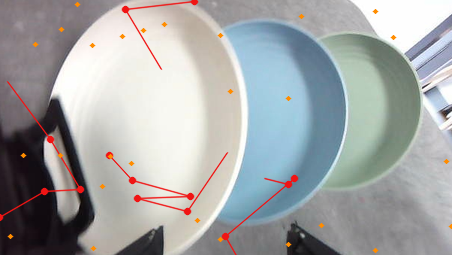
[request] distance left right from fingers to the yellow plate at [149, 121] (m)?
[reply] left: 0.068 m
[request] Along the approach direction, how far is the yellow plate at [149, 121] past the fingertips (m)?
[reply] about 0.186 m
